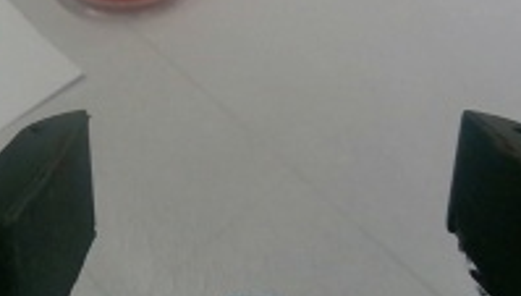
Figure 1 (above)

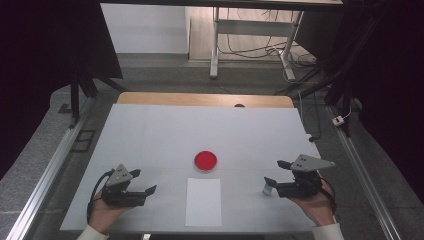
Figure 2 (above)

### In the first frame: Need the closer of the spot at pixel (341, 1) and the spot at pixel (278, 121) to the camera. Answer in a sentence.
The spot at pixel (278, 121) is closer.

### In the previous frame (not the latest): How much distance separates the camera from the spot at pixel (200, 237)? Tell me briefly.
Roughly 22.7 centimetres.

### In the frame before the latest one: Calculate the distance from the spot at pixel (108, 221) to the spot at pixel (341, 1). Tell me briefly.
Estimated: 17.3 centimetres.

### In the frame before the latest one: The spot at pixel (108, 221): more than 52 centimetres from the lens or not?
no

